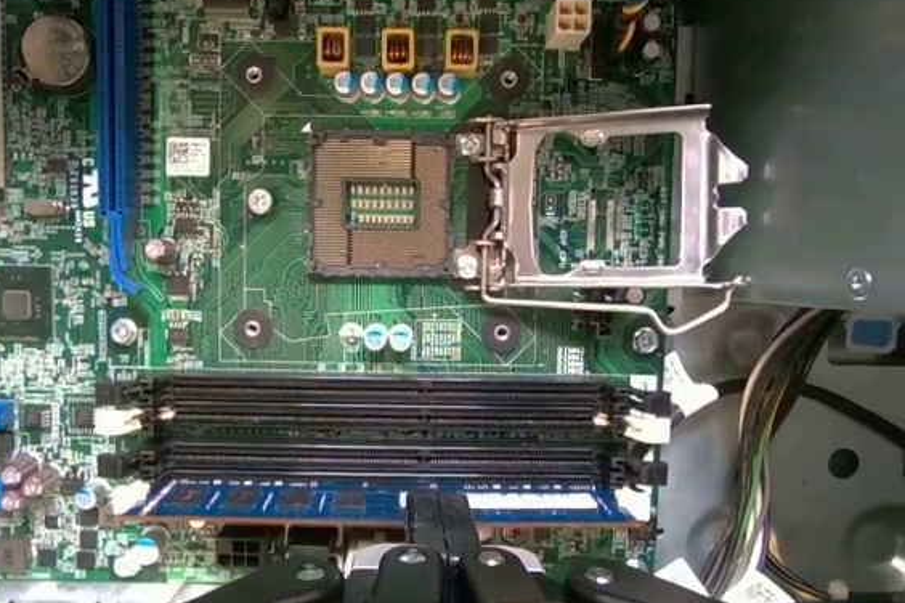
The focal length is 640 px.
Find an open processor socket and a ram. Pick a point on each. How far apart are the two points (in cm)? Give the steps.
Open processor socket: pixel (384, 204), depth: about 18.8 cm
Ram: pixel (377, 499), depth: about 17.8 cm
Difference in the image plane: about 8.5 cm
Depth difference = 18.8 - 17.8 = 1.0 cm
Distance = sqrt(difference in the image plane^2 + depth difference^2) = sqrt(8.5^2 + 1.0^2) = 8.6 cm
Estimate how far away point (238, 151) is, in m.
0.189
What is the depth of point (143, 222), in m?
0.190
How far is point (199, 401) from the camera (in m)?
0.188
